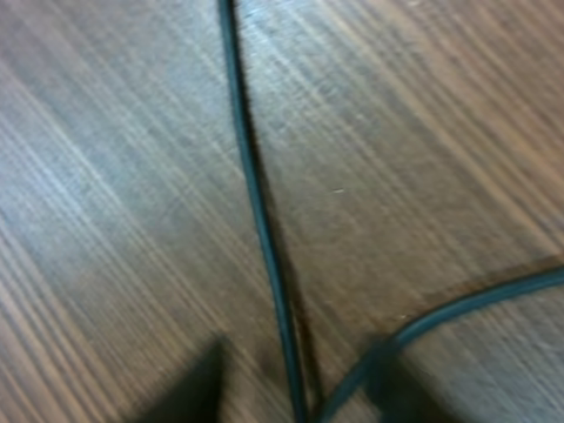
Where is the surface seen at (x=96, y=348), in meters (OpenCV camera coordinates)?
(-0.059, 0.044, 0.125)

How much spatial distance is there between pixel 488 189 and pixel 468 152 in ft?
0.035

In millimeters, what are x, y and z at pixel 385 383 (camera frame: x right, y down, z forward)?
(19, 31, 67)

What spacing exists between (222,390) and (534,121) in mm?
95

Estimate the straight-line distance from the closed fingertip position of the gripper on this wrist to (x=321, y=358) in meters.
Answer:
0.015

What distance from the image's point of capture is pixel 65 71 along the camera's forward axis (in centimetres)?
12.3

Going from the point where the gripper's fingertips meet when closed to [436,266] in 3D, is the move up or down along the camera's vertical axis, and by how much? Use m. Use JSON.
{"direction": "up", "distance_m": 0.020}

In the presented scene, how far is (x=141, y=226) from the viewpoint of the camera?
0.119 metres

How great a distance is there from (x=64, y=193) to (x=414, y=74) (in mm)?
112

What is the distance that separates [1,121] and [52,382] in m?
0.088

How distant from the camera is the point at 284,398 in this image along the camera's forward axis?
0.110 metres

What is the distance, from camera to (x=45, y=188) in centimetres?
12.7

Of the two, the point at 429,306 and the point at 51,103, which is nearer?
the point at 429,306

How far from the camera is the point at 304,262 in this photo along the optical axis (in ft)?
0.349

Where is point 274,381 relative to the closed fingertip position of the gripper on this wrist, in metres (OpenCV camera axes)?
(-0.007, 0.014, 0.015)

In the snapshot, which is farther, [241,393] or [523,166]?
[241,393]

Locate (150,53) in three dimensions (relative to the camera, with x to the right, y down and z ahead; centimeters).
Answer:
(-3.9, -4.7, 11.5)

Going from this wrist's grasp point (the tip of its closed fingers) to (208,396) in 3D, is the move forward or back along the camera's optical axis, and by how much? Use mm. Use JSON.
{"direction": "back", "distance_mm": 28}

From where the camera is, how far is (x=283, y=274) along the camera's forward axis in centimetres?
10.8

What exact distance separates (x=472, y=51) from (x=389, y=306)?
6.9 cm

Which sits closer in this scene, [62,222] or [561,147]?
[561,147]

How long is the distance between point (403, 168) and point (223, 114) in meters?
0.053

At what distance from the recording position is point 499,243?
9.3 cm

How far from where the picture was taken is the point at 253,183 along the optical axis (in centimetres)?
10.8

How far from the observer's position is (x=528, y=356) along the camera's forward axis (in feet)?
0.304
